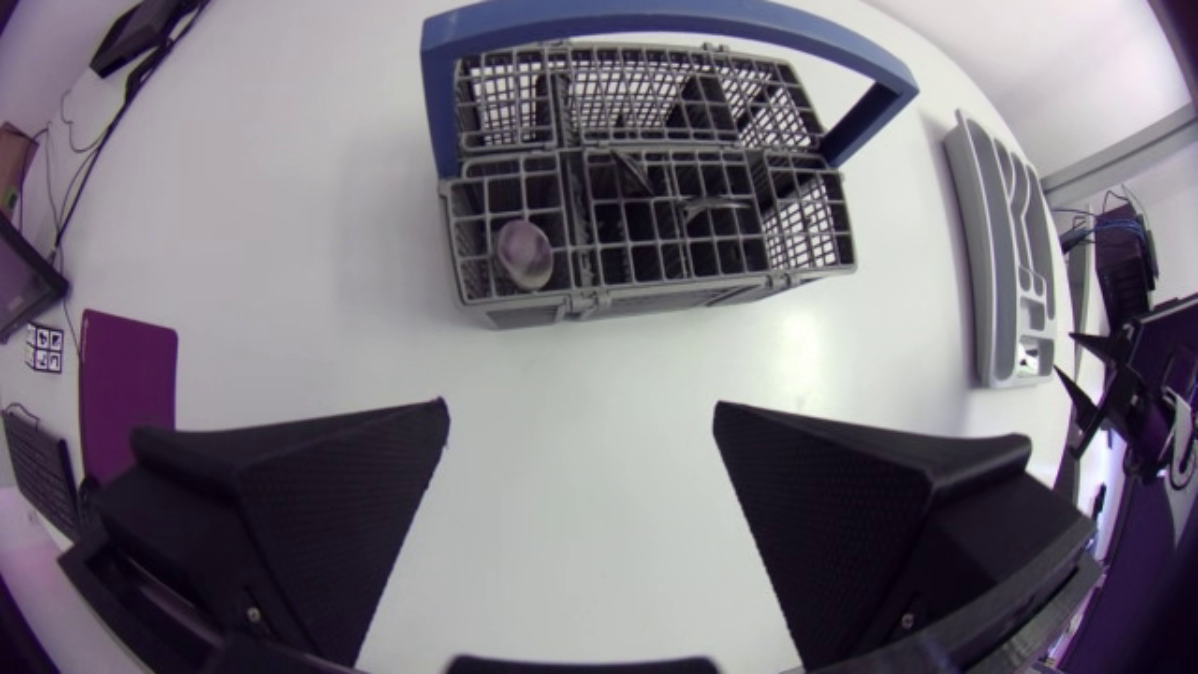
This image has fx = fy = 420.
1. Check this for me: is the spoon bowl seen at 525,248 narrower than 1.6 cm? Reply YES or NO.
NO.
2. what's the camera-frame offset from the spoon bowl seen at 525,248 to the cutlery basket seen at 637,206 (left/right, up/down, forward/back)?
4.9 cm right / 2.5 cm up / 3.5 cm forward.
